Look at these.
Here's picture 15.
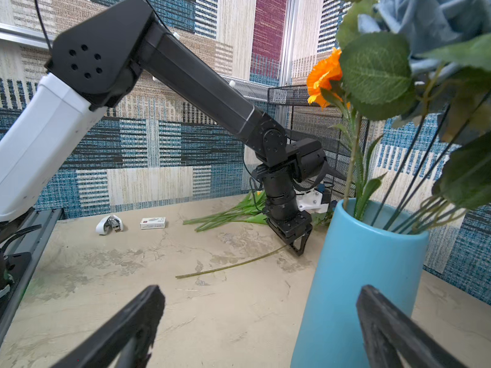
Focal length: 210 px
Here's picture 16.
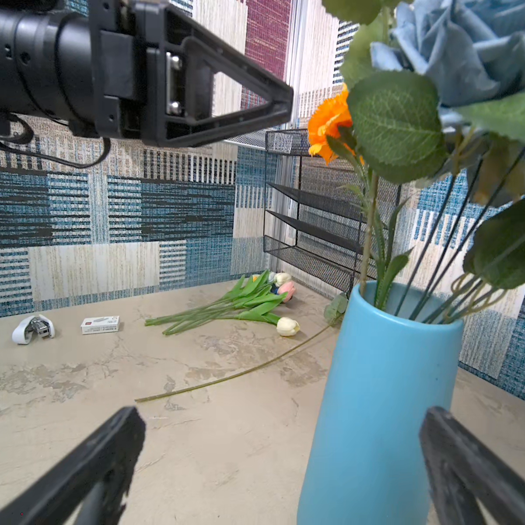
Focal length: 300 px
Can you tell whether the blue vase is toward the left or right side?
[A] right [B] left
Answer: [A] right
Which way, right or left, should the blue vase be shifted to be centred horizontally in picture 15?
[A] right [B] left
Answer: [B] left
